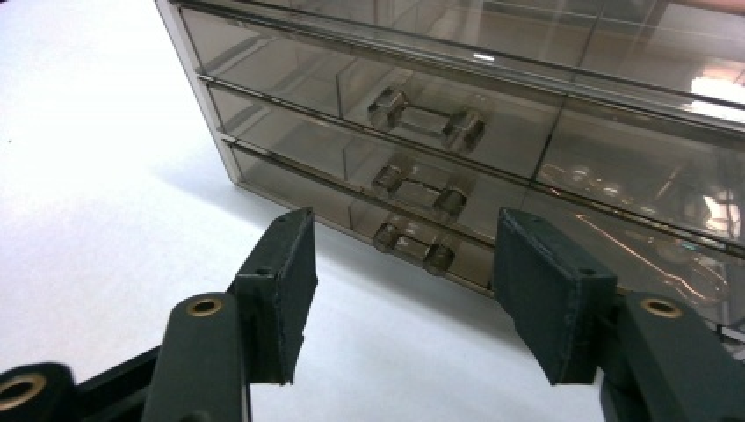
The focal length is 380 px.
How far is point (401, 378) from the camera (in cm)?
15.1
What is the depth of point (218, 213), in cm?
21.0
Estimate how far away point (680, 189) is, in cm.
9.9
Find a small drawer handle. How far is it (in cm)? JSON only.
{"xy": [459, 127], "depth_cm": 11.1}
